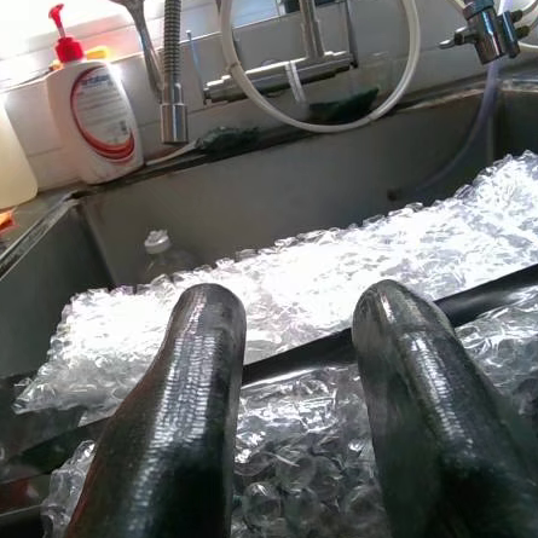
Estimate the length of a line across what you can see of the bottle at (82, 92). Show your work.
True span ≈ 8.2 cm
Opposite edges: (50, 105), (119, 79)
Span in the image = √((119 - 50)² + (105 - 79)²) = 74 px
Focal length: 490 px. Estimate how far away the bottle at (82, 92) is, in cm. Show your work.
Distance = focal length × true span / span in the image = 490 × 8.2 / 74 = 54.3 cm
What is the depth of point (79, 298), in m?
0.19
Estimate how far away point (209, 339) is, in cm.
7.8
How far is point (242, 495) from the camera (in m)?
0.11
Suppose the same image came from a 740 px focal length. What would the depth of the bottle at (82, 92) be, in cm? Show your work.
Distance = focal length × true span / span in the image = 740 × 8.2 / 74 = 82.0 cm
